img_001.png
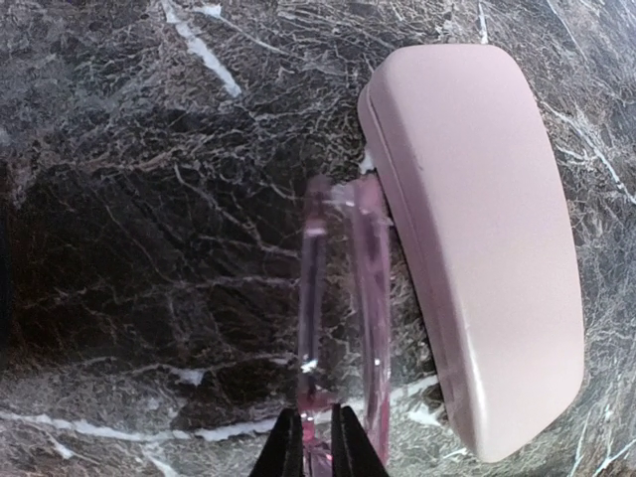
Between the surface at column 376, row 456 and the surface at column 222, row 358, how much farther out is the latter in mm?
47 millimeters
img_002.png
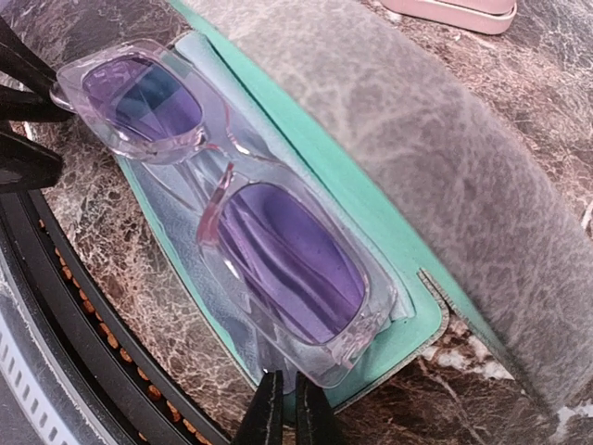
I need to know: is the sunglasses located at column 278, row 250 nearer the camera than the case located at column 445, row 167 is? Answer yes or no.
No
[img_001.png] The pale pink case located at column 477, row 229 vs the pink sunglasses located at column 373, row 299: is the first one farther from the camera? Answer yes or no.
No
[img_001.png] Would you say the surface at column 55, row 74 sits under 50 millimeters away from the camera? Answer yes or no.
No
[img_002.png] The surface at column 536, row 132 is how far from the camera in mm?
102 millimeters
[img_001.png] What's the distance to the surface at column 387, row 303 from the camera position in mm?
124 millimeters
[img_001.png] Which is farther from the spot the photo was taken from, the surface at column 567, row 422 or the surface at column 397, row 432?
The surface at column 567, row 422
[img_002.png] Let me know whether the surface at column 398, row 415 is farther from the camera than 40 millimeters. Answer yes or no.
Yes
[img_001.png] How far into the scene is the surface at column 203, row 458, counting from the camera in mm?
108 millimeters
